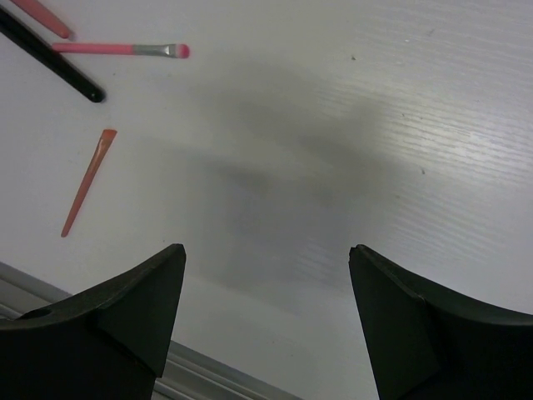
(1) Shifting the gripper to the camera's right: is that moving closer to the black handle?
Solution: No
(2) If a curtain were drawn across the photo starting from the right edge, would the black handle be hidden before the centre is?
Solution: No
